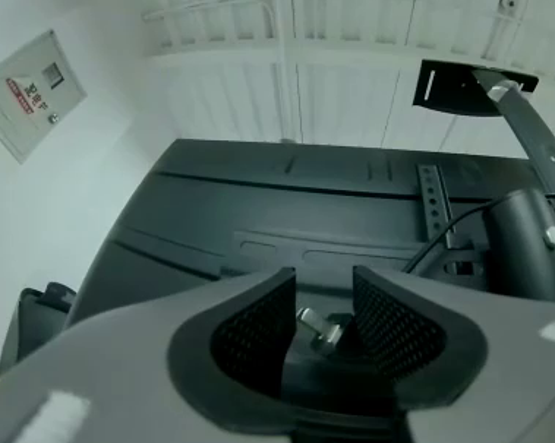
> Which has more distance from the camera: the surface at (245, 98) or the surface at (218, 157)?
surface at (245, 98)
> How much deeper does the surface at (292, 135) sit in the image than the surface at (478, 201) in mm? Just the number.
1659
> Depth estimate for the surface at (221, 21), please. Report lengths in mm. Just the number.
1119
> What's farther from the viewpoint: the surface at (355, 32) or the surface at (166, 142)?
surface at (166, 142)
> distance from the surface at (166, 142) to the surface at (292, 135) in mm? Just the number.
1321
> Estimate the real-world distance between the surface at (221, 21) and the surface at (218, 157). Report lengths in mm. Just the number.
1462
